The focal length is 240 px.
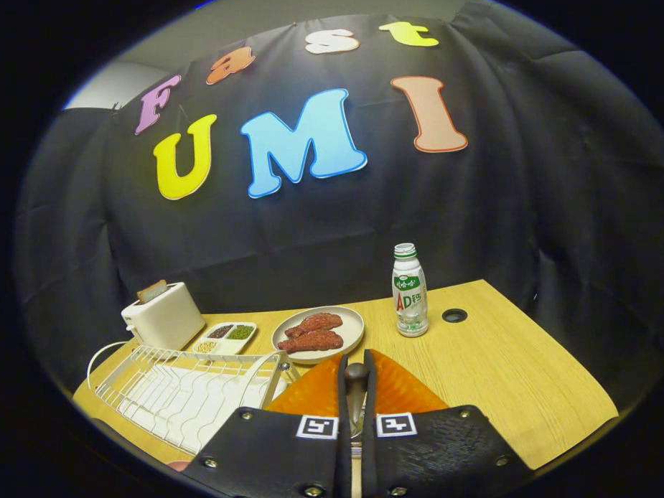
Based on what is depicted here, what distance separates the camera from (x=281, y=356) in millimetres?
299

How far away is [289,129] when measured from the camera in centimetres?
55.3

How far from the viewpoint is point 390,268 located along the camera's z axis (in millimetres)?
598

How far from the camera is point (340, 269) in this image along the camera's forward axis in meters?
0.617

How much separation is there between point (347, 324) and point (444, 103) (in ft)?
2.349

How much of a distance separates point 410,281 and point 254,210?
46.1 cm

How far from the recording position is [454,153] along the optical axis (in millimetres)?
511

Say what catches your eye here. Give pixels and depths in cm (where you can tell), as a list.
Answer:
- orange plate (408, 391)
- bottle (409, 291): 37.5 cm
- toaster (164, 316): 45.2 cm
- wooden table (501, 367): 24.0 cm
- white dish rack (177, 391)
- spoon (355, 377)

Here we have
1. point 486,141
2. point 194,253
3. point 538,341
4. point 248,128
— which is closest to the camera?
point 538,341

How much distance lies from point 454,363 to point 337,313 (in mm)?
304

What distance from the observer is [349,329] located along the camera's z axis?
472 mm

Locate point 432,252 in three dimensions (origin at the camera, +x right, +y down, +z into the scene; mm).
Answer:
(263, 8, 578)

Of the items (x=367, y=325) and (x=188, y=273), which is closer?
(x=367, y=325)

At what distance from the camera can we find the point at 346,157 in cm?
54.8

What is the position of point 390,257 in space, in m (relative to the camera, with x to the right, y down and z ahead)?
(0.149, 0.024, 0.592)

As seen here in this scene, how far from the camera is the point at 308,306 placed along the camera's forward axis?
0.654 metres

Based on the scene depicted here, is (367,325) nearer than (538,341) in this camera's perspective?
No

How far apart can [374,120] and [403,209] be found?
0.926 feet
